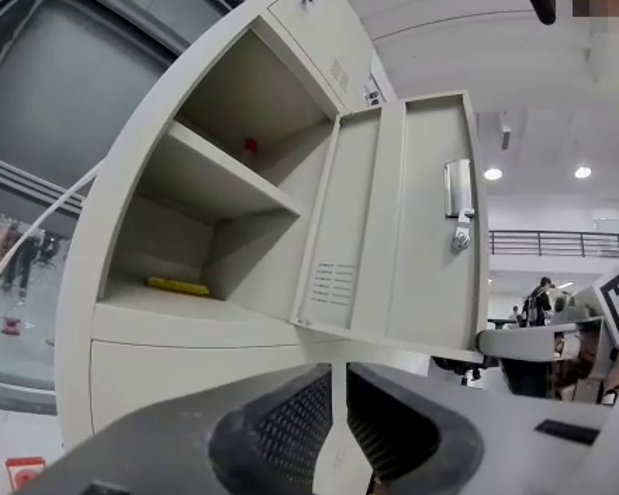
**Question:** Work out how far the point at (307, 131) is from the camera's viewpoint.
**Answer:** Roughly 0.493 meters.

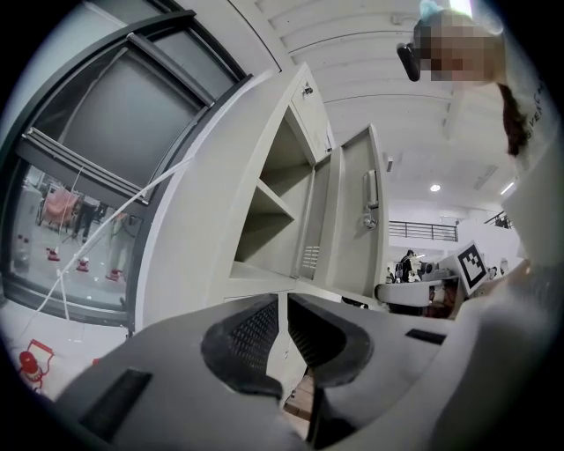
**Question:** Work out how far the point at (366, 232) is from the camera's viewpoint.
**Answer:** Roughly 0.231 meters.

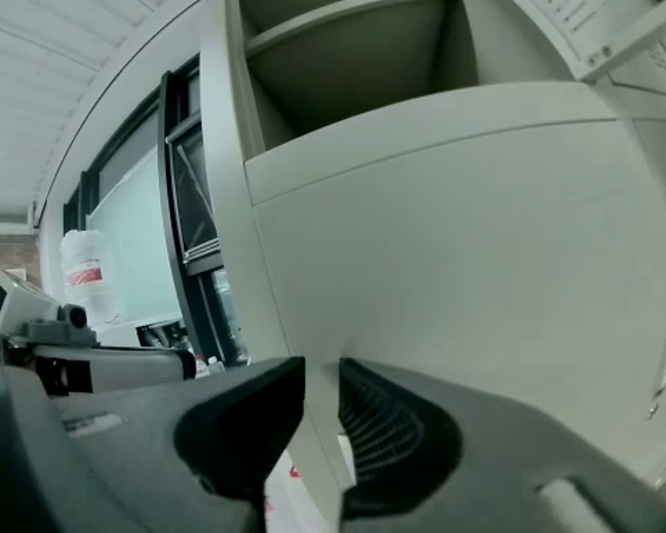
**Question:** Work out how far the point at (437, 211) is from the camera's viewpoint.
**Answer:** Roughly 0.091 meters.

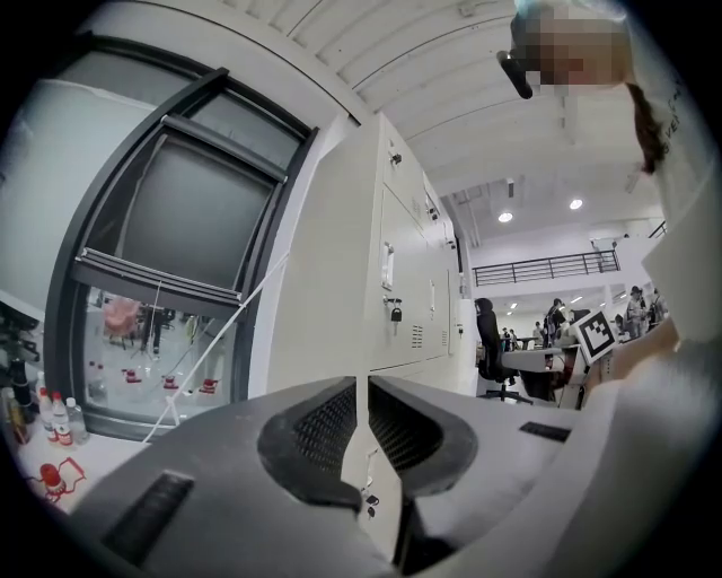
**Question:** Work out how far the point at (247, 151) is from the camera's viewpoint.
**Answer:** Roughly 0.721 meters.

